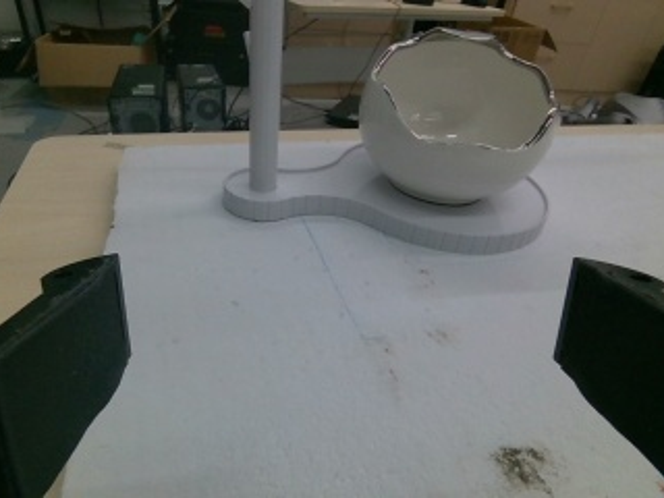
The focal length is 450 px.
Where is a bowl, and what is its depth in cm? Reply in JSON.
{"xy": [457, 123], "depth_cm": 37.4}
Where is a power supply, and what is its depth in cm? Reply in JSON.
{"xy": [135, 100], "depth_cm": 140.6}
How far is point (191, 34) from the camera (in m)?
2.481
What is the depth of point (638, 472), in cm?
18.6
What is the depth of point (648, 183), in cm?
42.6
